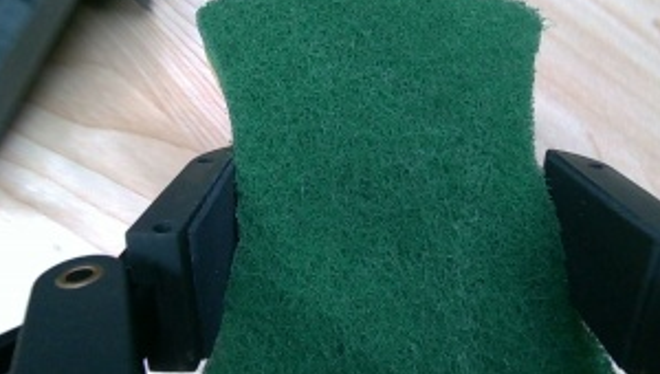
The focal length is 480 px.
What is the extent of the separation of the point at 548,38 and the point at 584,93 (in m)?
0.027

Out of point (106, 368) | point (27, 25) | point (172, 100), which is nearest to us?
point (106, 368)

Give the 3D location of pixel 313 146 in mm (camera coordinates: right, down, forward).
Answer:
(-3, -7, 86)

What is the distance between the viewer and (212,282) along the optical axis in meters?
0.077

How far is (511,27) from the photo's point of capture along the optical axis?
0.091 meters

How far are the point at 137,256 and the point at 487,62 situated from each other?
0.069 metres

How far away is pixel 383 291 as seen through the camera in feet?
0.264

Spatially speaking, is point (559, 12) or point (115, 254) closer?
point (115, 254)

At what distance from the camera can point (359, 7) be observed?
0.296ft

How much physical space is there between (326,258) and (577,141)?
0.439ft

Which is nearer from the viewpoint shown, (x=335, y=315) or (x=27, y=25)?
(x=335, y=315)

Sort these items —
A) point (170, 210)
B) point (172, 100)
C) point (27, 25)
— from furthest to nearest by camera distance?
1. point (172, 100)
2. point (27, 25)
3. point (170, 210)

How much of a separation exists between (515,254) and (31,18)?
5.98 inches

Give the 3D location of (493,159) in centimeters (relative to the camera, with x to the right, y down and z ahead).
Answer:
(3.0, -0.5, 8.5)

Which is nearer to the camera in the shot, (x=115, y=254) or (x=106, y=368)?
(x=106, y=368)

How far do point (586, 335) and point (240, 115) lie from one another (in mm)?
73

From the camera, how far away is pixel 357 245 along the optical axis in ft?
0.270

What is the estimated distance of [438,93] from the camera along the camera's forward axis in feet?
0.284

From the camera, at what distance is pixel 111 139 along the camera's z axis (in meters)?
0.171

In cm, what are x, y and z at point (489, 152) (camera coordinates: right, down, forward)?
(2.9, -0.6, 8.5)

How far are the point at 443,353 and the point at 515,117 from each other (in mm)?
44

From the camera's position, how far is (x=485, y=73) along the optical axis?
0.289ft

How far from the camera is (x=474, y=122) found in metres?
0.086
